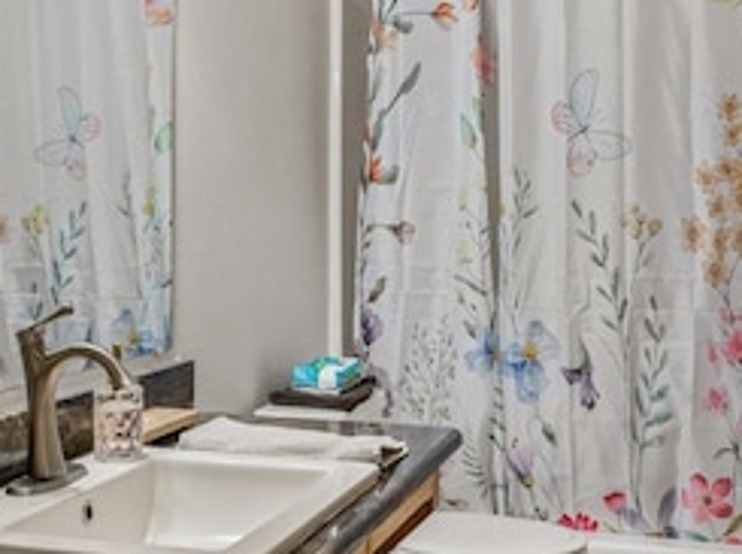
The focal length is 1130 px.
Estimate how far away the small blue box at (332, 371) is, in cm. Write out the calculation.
Opposite edges: (291, 371), (365, 374)
True size ≈ 17.8 cm
Size in the image = sqrt((365 - 291)^2 + (374 - 371)^2) = 74 px
Distance from the camera = focal length * true size / size in the image = 1130 * 17.8 / 74 = 271.8 cm
